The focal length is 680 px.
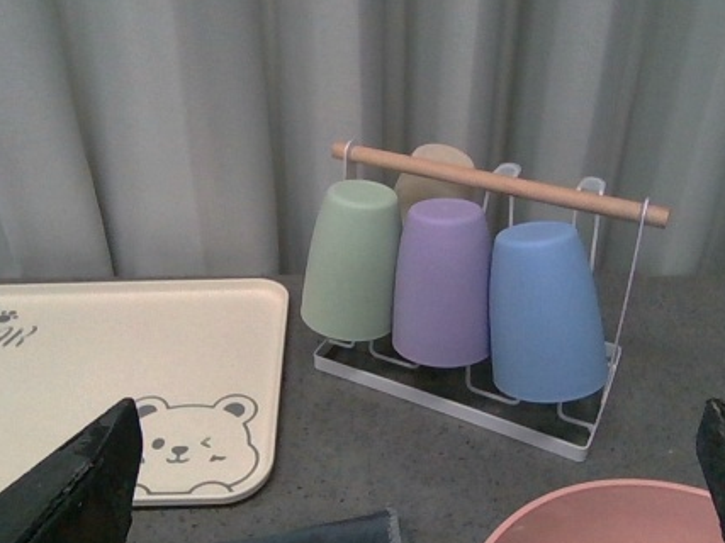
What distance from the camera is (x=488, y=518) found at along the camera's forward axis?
1.451ft

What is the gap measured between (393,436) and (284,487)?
9.1 cm

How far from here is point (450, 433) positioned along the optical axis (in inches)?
20.02

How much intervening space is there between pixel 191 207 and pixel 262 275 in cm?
10.6

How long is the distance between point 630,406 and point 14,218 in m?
0.595

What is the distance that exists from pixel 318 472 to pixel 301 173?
0.318m

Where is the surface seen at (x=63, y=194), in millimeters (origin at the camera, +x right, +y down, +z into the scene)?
(-293, -76, 654)

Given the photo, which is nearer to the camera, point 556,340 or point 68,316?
point 556,340

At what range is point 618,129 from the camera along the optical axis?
675 mm

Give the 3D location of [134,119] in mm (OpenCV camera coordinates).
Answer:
(-211, -141, 621)

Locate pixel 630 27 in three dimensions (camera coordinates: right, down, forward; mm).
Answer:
(246, -223, 618)

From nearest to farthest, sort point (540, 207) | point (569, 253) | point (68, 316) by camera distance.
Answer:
point (569, 253)
point (540, 207)
point (68, 316)

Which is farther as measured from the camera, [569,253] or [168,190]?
[168,190]

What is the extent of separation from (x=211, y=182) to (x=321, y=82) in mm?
143

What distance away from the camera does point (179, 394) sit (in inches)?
21.52

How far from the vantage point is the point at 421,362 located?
48.6 cm

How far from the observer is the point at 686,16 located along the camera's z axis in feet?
2.016

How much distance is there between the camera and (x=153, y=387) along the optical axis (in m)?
0.556

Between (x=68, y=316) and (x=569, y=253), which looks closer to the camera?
(x=569, y=253)

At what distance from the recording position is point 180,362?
58.5cm

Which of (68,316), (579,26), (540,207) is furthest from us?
(68,316)

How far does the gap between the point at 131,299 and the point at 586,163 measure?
0.469m

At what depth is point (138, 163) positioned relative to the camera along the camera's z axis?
64.6cm
